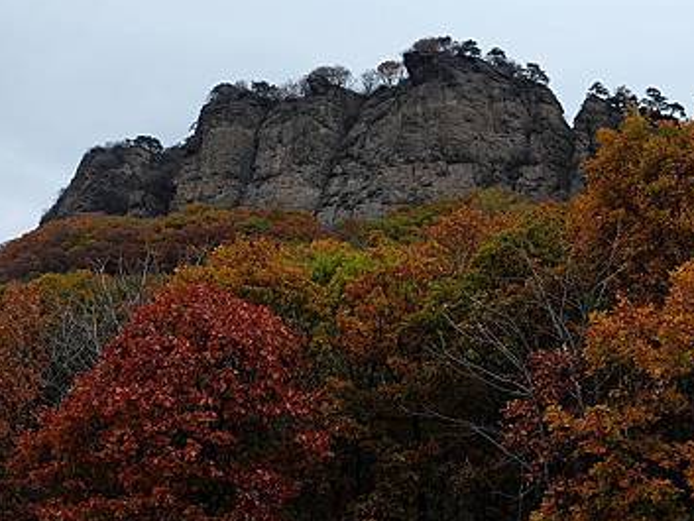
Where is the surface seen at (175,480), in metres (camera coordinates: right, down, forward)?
(-2.74, 3.53, 17.30)

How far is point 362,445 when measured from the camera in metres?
20.1

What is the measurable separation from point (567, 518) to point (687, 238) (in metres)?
6.80

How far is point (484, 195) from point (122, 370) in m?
38.1

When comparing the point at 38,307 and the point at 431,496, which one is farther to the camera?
the point at 38,307

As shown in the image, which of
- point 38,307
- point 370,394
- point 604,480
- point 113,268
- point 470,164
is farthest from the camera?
point 470,164

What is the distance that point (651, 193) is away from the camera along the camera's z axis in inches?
775

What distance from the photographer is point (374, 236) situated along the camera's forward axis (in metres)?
43.5

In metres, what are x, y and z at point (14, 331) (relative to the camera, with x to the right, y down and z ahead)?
(-7.59, 1.61, 24.70)

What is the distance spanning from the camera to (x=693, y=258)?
57.7 ft

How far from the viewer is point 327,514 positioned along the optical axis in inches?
825

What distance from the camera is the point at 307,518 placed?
68.3 ft

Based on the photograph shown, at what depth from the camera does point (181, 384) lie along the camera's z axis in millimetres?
17811

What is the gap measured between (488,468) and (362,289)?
4597mm

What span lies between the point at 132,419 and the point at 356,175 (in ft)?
181

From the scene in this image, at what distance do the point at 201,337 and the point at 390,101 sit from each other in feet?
195

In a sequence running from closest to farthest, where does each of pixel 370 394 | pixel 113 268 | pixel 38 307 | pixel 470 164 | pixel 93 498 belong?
pixel 93 498, pixel 370 394, pixel 38 307, pixel 113 268, pixel 470 164

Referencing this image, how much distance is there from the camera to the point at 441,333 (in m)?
19.4

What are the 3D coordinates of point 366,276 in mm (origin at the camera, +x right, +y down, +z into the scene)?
(410, 323, 21919)

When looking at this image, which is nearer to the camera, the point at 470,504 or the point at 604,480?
the point at 604,480

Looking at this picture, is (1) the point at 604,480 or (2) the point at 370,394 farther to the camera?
(2) the point at 370,394

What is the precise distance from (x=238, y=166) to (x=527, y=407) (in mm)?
64306

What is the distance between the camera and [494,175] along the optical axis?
229ft
